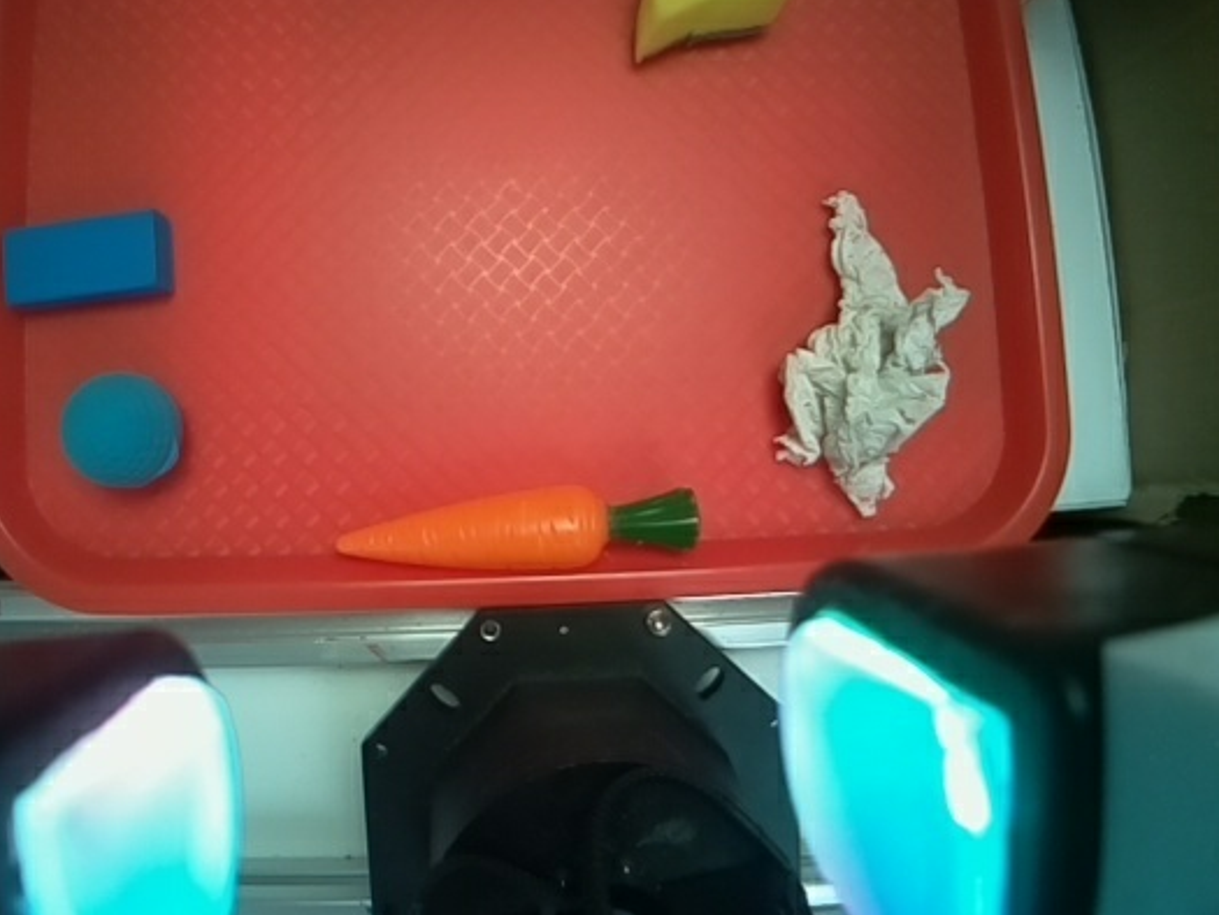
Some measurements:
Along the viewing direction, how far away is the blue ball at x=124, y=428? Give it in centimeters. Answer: Approximately 26.3 cm.
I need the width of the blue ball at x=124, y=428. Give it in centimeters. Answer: Close to 4.1 cm.
